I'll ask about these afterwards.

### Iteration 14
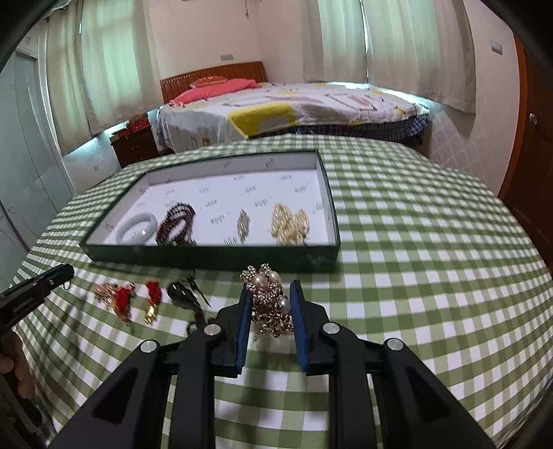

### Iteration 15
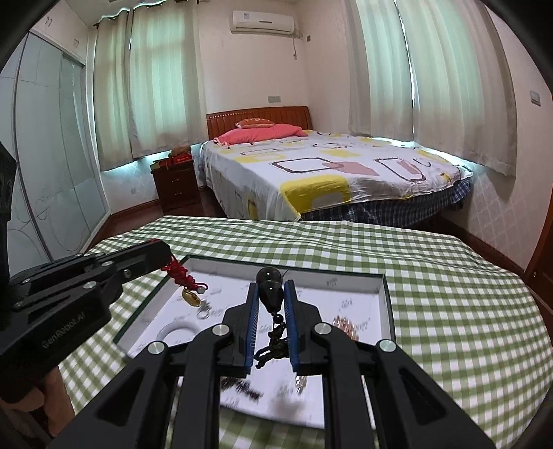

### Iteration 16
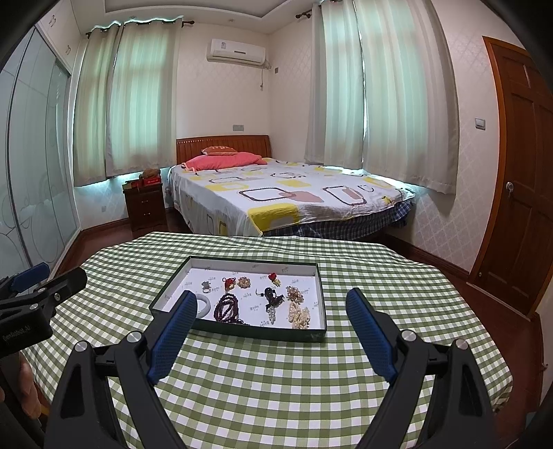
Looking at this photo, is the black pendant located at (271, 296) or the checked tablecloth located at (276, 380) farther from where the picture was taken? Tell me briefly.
Probably the black pendant.
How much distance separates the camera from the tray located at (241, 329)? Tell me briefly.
It's about 32.8 centimetres away.
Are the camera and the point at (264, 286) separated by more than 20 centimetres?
Yes
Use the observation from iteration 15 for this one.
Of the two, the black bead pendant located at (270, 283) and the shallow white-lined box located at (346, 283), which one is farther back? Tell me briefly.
Looks like the shallow white-lined box.
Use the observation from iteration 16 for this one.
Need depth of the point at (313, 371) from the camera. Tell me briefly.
Close to 27.4 centimetres.
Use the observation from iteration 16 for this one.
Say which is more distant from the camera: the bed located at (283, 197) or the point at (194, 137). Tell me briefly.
The point at (194, 137) is the farther one.
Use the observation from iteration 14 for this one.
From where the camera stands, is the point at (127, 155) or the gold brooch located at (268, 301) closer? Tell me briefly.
The gold brooch located at (268, 301) is closer to the camera.
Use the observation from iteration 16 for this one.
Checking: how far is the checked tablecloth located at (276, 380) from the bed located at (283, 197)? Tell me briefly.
Approximately 79.5 centimetres.
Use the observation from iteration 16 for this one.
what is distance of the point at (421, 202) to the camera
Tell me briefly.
Somewhere near 138.5 centimetres.
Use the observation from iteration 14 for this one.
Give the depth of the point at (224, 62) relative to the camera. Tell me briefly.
The camera is 194.6 centimetres from the point at (224, 62).
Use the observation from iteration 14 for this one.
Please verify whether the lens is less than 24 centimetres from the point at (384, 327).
Yes
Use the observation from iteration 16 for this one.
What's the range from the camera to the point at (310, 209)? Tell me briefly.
88.4 centimetres, roughly.
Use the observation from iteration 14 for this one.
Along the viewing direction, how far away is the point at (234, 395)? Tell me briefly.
Looks like 11.3 centimetres.
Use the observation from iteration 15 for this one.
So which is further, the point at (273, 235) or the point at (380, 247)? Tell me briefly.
The farther one is the point at (273, 235).
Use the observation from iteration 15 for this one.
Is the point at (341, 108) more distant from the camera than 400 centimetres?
No
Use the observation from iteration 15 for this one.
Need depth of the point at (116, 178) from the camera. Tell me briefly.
195.9 centimetres, roughly.
